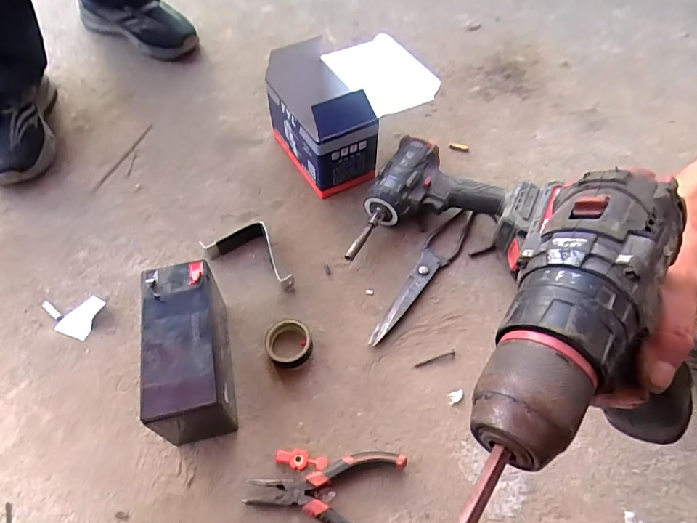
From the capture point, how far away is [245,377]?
0.465 meters

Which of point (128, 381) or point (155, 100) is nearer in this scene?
point (128, 381)

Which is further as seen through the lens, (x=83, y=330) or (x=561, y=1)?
(x=561, y=1)

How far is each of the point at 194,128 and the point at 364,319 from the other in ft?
1.306

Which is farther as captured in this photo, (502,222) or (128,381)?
(502,222)

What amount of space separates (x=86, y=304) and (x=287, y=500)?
302 millimetres

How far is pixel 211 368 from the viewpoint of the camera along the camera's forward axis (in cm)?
37.5

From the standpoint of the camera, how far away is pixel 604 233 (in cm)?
18.3

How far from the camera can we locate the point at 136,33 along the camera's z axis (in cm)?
69.1

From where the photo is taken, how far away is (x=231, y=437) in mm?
425

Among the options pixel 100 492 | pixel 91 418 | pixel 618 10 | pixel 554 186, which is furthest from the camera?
pixel 618 10

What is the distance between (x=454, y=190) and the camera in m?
0.541

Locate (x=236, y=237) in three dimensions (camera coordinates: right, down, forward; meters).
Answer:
(-0.137, -0.029, 0.534)

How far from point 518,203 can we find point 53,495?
1.800 feet

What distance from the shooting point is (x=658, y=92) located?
26.48 inches

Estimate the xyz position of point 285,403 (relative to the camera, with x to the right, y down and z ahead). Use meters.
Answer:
(-0.064, 0.145, 0.447)

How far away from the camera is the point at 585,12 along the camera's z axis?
755 mm

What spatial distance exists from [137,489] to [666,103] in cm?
84.7

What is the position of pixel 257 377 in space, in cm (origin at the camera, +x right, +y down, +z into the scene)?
(-9.6, 12.3, 46.3)

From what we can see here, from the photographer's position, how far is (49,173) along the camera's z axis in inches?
23.22

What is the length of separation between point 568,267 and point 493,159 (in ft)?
1.573

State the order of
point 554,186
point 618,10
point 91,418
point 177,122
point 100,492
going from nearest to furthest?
point 100,492 → point 91,418 → point 554,186 → point 177,122 → point 618,10

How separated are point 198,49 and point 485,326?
60.8 centimetres
